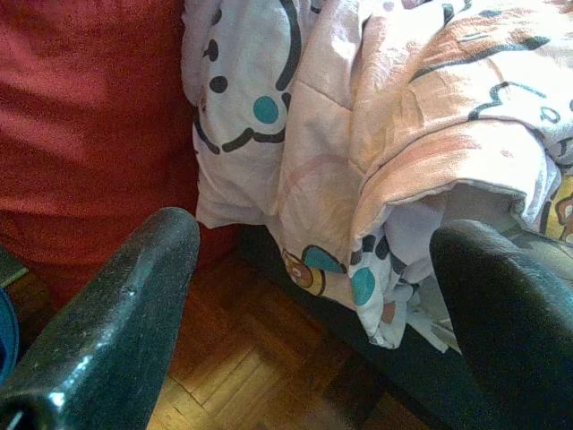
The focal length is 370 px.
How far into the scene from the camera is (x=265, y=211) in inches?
16.29

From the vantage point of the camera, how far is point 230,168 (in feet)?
1.276

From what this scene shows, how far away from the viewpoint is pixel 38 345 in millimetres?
55

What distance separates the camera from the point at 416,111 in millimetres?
228

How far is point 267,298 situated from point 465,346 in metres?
0.555

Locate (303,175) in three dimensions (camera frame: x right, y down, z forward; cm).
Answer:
(1.1, -3.5, 33.1)

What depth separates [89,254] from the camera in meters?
0.457

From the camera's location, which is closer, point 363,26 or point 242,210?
point 363,26

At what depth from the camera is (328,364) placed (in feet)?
1.851

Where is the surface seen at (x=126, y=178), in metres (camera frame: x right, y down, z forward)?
(-0.198, -0.043, 0.435)

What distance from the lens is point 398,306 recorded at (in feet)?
1.136

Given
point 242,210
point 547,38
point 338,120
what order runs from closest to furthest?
point 547,38, point 338,120, point 242,210

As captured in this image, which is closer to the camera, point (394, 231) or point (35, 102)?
point (394, 231)

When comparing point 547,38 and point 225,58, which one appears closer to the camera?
point 547,38

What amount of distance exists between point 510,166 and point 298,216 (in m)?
0.201

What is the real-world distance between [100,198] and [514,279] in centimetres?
44.3

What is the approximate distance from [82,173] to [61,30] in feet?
0.486

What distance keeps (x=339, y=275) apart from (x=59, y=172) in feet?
1.015

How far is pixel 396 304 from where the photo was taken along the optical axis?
0.344m

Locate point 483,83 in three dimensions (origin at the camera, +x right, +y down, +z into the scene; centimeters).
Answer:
(11.3, -7.7, 21.3)

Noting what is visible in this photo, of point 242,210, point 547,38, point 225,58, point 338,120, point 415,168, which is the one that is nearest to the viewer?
point 415,168

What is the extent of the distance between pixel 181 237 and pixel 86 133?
34.4cm

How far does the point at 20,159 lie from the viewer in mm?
340
